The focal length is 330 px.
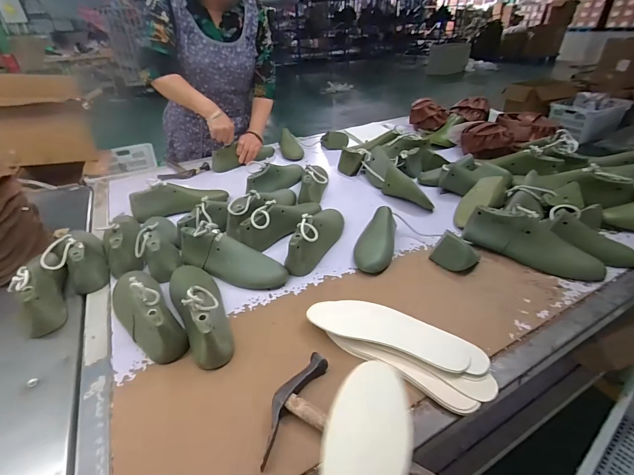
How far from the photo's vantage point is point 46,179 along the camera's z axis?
2.10m

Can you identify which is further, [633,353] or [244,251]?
[633,353]

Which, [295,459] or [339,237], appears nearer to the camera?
[295,459]

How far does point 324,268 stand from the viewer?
694 millimetres

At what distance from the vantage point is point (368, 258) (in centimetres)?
67.9

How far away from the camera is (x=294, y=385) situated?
44.8 centimetres

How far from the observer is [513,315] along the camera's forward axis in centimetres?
57.4

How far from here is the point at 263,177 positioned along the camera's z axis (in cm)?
94.6

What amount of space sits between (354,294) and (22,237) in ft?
2.32

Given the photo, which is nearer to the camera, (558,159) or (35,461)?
(35,461)

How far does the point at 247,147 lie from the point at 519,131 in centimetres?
91.0

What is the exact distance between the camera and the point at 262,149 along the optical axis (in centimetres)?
119.6

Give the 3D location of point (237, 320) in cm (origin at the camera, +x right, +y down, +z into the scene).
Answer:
(-14.2, 14.8, 58.1)

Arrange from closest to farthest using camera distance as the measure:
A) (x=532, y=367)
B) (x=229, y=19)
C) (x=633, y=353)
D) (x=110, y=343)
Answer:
(x=532, y=367), (x=110, y=343), (x=633, y=353), (x=229, y=19)

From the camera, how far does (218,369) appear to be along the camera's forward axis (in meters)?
0.51

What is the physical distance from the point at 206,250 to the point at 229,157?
564 millimetres

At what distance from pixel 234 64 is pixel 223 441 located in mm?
1083

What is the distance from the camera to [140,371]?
504 mm

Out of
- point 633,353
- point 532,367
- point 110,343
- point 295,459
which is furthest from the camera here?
point 633,353

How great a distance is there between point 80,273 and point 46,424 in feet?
0.96

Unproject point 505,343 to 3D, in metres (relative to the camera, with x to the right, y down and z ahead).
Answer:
(0.303, 0.171, 0.527)

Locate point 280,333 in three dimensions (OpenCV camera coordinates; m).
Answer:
(-0.062, 0.162, 0.552)

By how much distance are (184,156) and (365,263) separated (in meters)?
0.93
